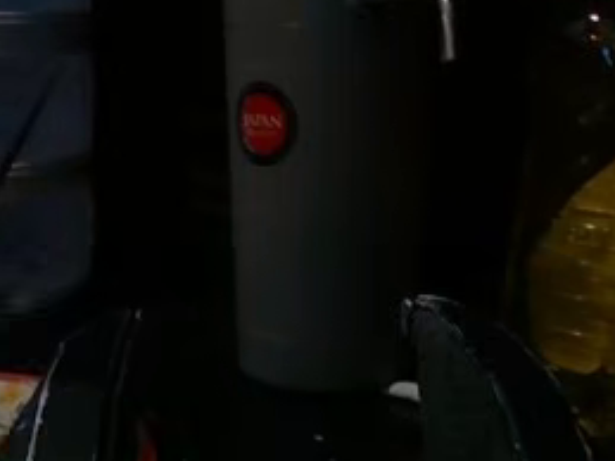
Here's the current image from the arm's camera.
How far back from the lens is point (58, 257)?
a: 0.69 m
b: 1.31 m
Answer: a
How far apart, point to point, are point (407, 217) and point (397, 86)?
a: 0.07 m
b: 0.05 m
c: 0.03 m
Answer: a
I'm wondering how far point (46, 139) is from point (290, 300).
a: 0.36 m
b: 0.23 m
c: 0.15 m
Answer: b
